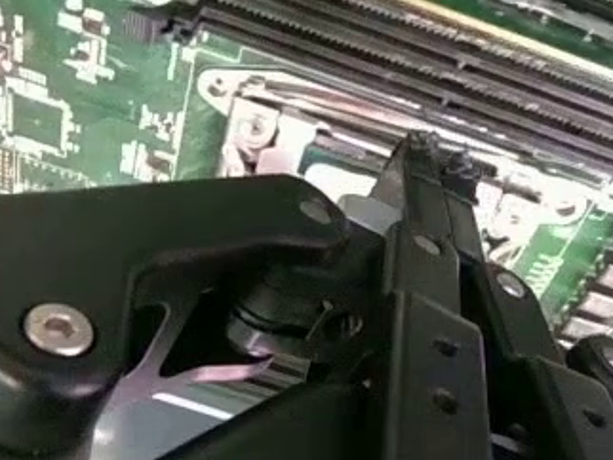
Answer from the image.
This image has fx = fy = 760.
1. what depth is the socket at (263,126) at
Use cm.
18.9
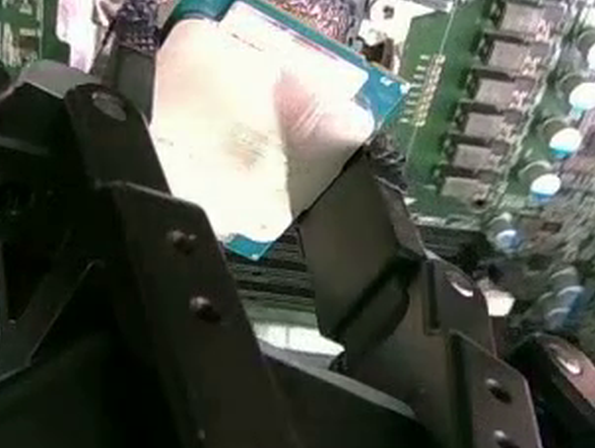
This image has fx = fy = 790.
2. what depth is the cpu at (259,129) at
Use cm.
14.7
